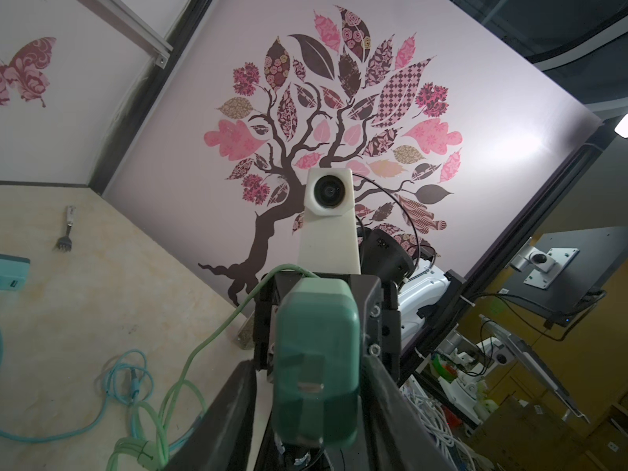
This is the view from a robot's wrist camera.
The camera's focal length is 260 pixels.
The range from the camera to the surface at 223,441 is 6.4 centimeters.
In this photo, of the surface at 109,209 and the surface at 20,318, the more distant one is the surface at 109,209.
By my estimate, the surface at 532,188 is 69.9 centimeters from the camera.
The distance between the camera and the surface at 245,274 comes out to 79.4 centimeters.
The surface at 106,193 is at a depth of 79.4 centimeters.
The camera sees the surface at 52,345 at a depth of 36.5 centimeters.
The direct distance between the surface at 532,188 and the surface at 106,193 works out to 122.0 centimeters.
